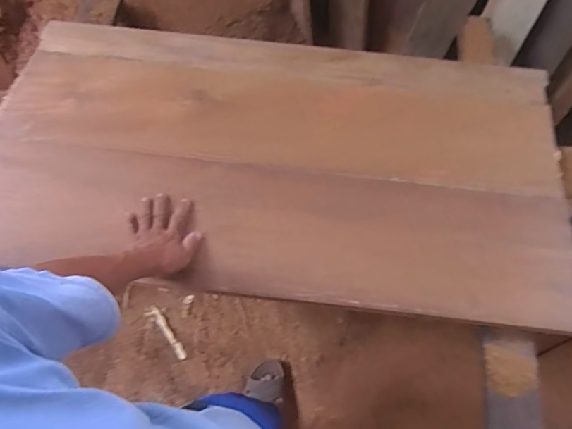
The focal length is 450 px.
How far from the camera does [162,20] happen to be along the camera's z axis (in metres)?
1.24

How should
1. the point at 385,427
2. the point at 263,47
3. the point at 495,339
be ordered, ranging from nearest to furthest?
the point at 495,339, the point at 263,47, the point at 385,427

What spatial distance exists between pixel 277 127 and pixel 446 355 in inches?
35.10

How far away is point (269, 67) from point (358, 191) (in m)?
0.35

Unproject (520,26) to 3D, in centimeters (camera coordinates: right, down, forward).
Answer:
(61.6, -49.4, 112.2)

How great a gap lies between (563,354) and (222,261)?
45.95 inches

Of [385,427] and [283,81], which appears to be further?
[385,427]

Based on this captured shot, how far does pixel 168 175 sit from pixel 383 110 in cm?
45.1

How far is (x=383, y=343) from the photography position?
1394 millimetres

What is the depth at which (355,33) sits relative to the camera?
139.0 centimetres

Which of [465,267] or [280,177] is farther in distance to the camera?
[280,177]

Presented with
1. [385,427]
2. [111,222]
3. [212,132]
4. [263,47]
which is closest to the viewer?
[111,222]

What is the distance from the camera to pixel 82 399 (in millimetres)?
298

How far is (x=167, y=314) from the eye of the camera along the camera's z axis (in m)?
1.49

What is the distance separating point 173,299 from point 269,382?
1.326ft

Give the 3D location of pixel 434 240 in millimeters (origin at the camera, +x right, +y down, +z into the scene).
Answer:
(267, 46, 793)

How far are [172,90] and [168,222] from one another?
1.035 ft

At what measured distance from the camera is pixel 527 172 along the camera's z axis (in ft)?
2.82

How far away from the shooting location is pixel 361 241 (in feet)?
2.60

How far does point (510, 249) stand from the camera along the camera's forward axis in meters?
0.79

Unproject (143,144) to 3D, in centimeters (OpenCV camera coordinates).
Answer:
(-28.0, -14.0, 92.6)

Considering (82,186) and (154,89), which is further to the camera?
(154,89)

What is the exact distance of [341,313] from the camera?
4.707ft
